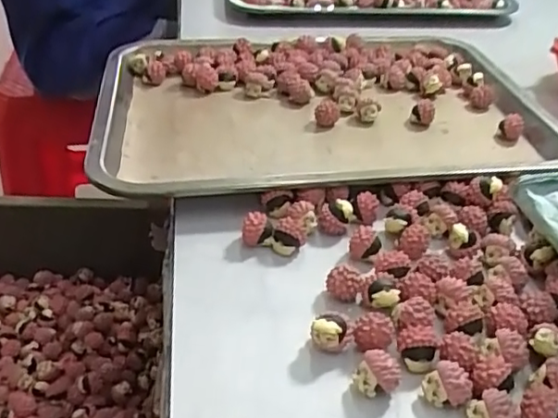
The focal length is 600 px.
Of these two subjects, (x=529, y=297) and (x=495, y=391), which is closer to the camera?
(x=495, y=391)

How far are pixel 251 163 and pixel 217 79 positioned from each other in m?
0.13

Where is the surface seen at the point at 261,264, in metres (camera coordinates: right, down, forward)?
(-0.010, 0.033, 0.358)

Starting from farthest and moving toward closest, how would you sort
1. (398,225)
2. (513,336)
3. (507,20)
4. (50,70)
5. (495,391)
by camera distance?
(50,70)
(507,20)
(398,225)
(513,336)
(495,391)

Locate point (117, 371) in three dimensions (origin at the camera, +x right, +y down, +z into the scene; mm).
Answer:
(-164, 165, 618)

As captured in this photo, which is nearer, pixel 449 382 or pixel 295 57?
pixel 449 382

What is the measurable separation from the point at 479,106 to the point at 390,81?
84mm

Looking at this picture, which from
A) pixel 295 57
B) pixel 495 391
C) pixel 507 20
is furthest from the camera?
pixel 507 20

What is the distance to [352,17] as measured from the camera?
72.8cm

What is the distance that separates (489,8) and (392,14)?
4.84 inches

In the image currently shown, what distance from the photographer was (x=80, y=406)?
1.927ft

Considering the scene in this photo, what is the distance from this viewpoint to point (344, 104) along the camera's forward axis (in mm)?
502

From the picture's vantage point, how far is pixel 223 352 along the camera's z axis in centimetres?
30.1

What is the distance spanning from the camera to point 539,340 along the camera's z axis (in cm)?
28.8

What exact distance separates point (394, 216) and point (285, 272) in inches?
3.03

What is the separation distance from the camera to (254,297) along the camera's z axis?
33.4 centimetres

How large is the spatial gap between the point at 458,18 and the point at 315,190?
0.44 metres

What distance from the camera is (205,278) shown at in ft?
1.14

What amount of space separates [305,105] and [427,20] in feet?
0.90

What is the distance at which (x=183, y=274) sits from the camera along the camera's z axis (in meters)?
0.35

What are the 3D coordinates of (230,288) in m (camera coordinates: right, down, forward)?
(-0.027, 0.045, 0.341)

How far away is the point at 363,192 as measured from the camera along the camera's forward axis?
382 mm
